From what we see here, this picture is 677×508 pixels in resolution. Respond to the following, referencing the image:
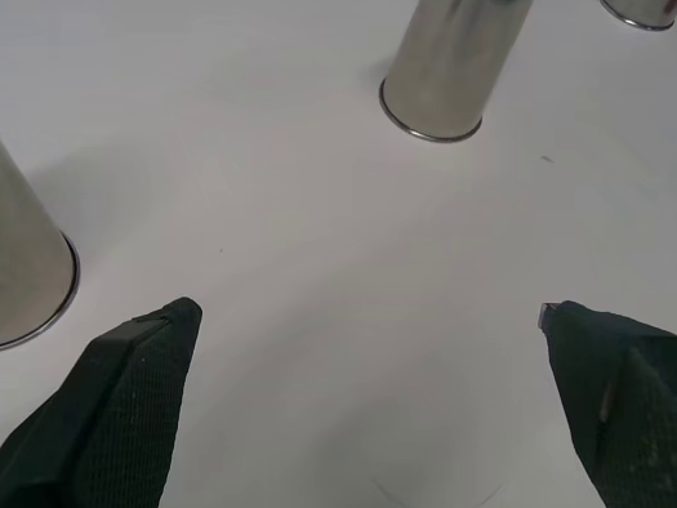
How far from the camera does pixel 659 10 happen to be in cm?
37.1

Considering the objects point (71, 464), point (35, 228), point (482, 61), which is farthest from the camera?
point (482, 61)

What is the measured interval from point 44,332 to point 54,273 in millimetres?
24

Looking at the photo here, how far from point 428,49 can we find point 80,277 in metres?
0.187

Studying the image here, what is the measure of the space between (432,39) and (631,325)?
0.196 metres

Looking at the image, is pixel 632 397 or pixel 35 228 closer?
pixel 632 397

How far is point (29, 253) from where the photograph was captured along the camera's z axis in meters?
0.168

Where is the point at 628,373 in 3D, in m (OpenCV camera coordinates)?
(0.041, 0.017, 0.072)

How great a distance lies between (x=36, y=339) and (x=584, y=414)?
18.7 cm

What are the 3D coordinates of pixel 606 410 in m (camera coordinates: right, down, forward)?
(0.041, 0.024, 0.077)

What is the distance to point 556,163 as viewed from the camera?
282 mm

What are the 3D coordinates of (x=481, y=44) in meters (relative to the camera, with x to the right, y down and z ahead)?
(0.065, -0.096, 0.236)

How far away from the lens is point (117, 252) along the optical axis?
0.211 m

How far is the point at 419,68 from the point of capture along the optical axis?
10.01 inches

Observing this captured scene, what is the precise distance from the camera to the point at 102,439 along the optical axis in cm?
6.1

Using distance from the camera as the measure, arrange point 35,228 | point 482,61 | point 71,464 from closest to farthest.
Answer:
point 71,464 → point 35,228 → point 482,61

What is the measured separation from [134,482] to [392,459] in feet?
0.398

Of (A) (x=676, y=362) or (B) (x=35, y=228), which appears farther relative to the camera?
(B) (x=35, y=228)

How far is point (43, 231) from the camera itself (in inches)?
6.84

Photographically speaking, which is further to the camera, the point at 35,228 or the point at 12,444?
the point at 35,228

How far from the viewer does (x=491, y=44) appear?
0.237 meters

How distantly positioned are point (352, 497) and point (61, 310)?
0.130m

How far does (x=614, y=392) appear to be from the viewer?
0.245ft
